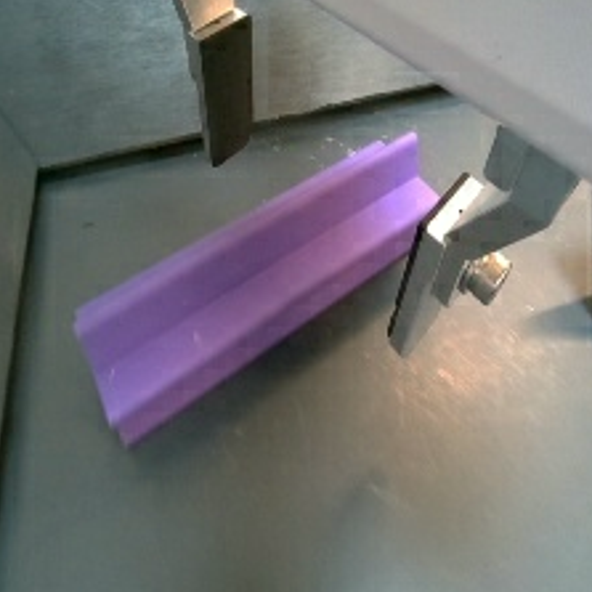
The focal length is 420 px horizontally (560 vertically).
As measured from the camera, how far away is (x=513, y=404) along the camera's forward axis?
16.6 cm

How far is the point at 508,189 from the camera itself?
0.282 feet

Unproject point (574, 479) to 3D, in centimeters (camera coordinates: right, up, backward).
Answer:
(10.1, -5.0, -15.1)

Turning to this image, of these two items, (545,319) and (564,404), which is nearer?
(564,404)

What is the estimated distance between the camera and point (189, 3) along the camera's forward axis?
13.3 cm

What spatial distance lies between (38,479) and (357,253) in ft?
0.447

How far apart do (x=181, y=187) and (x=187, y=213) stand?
0.060ft

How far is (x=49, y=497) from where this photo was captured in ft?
0.468

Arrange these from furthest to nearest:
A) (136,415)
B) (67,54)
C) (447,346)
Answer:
(67,54)
(447,346)
(136,415)

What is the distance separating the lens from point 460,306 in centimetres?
19.1

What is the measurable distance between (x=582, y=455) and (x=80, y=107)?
0.270 meters

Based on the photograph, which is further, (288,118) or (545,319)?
(288,118)

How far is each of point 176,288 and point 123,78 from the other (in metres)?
0.139

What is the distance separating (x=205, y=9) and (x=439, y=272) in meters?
0.099

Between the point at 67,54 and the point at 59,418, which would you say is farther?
the point at 67,54

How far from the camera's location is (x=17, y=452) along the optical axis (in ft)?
0.496

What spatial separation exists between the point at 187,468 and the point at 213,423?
16 mm

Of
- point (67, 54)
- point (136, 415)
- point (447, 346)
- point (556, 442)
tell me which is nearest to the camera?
point (136, 415)

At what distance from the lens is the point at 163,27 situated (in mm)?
236

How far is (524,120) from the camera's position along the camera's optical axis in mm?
56

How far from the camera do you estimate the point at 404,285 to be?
0.116m

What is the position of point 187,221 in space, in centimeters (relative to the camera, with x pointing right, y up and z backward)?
(-5.7, 2.9, -21.8)

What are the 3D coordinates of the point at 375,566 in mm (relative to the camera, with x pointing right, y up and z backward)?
(26, -66, -135)
